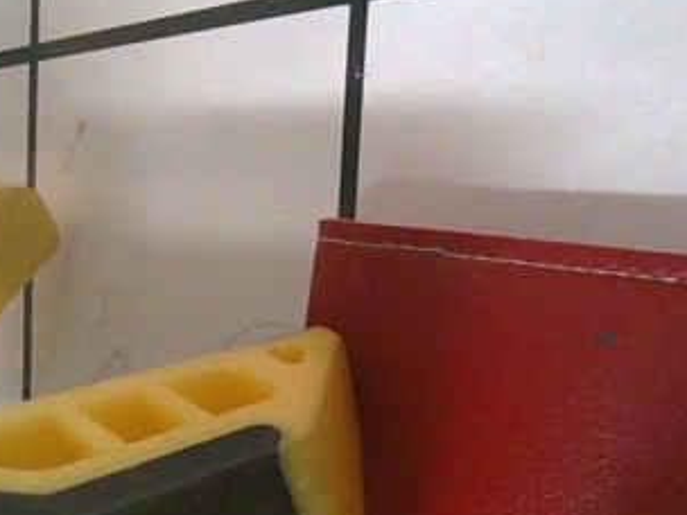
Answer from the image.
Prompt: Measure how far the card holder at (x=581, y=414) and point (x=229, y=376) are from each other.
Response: That's roughly 42mm.

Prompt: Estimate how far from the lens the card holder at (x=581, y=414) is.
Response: The depth is 98mm.

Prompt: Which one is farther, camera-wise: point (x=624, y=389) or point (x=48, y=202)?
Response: I think point (x=48, y=202).

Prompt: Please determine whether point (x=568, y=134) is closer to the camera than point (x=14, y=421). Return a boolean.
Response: false

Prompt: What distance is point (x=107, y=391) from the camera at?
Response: Roughly 102mm from the viewpoint.

